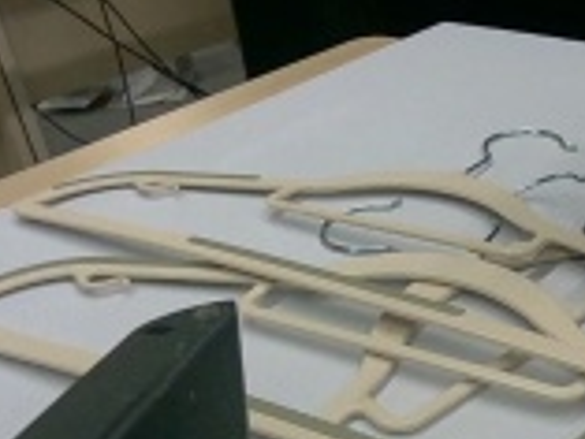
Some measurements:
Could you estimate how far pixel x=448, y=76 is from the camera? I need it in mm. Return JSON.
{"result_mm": 589}

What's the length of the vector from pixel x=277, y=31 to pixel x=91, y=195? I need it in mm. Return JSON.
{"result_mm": 1119}

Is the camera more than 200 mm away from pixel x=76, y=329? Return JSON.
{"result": true}

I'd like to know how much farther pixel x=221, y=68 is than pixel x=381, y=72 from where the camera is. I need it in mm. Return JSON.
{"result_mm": 1428}

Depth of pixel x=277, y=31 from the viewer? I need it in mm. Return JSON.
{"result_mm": 1564}

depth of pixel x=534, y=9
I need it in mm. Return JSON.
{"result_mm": 1171}

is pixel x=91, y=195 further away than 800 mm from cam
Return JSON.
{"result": false}

